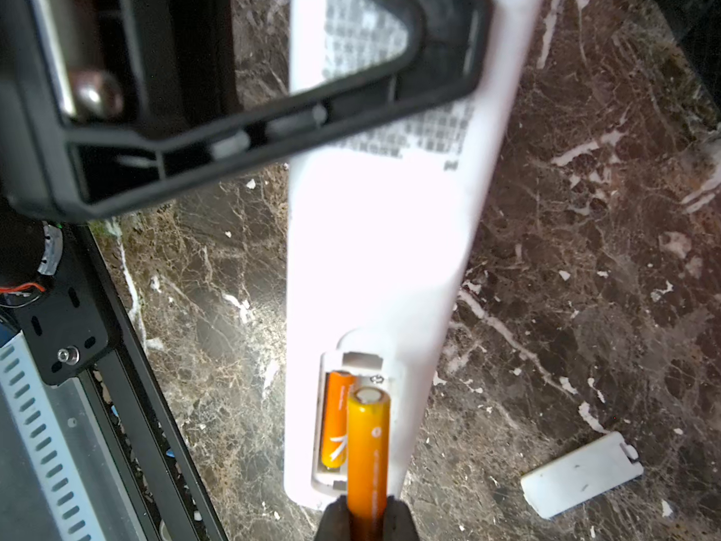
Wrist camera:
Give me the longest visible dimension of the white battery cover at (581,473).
6.4 cm.
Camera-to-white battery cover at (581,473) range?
It's 19.8 cm away.
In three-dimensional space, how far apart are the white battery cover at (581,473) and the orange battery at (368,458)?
17.6 cm
